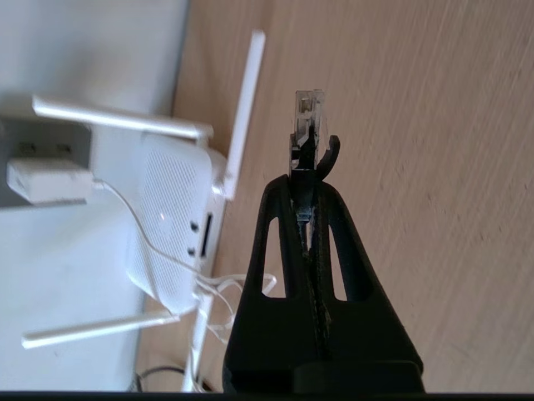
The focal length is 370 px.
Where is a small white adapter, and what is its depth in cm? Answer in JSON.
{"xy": [49, 180], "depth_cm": 32.7}
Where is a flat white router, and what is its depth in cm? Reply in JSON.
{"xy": [166, 223], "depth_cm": 42.2}
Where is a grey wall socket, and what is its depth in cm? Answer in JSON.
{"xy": [1, 166], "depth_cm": 32.5}
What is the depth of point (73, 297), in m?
0.426
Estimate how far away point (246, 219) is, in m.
0.397
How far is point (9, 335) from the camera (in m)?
0.382
